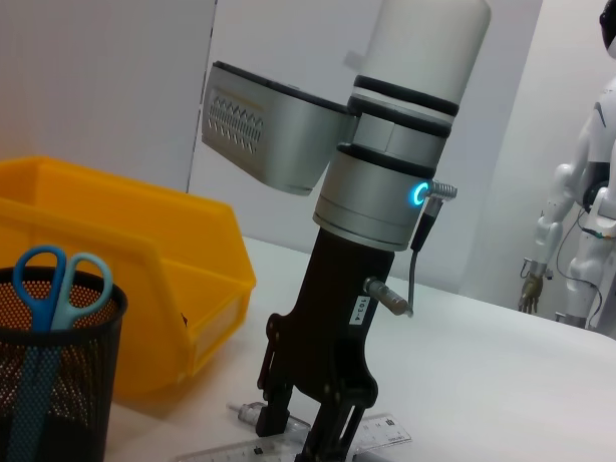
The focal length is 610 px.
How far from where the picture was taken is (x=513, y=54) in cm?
74.0

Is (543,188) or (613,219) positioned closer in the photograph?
(613,219)

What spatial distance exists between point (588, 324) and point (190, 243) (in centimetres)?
159.8

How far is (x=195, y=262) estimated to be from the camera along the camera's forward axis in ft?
1.696

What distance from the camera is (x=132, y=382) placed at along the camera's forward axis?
0.413 metres

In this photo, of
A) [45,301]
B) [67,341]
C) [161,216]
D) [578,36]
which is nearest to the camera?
[67,341]

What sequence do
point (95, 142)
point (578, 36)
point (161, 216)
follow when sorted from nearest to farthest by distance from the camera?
point (161, 216)
point (95, 142)
point (578, 36)

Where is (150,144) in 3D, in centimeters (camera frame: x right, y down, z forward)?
(-18.8, -10.3, 73.1)

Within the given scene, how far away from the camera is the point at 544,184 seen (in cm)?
225.1

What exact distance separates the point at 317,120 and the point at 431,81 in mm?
60

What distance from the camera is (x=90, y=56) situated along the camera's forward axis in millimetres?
573

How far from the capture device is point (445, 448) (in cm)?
44.6

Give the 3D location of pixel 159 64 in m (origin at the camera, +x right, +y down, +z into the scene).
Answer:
(-0.170, -0.190, 0.700)

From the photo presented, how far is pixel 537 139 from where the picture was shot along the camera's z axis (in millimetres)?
2238

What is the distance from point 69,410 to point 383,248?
0.178 m

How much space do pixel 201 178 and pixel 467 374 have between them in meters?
0.461

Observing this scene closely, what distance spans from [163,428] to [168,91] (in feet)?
1.502

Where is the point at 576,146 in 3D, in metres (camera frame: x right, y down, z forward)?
(0.877, -0.276, 2.034)

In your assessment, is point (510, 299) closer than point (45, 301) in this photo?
No

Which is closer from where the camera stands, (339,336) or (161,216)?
(339,336)

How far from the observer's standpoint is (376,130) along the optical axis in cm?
31.0

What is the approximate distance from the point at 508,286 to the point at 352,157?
2.186 metres

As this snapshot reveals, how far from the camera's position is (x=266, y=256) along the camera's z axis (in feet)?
2.597
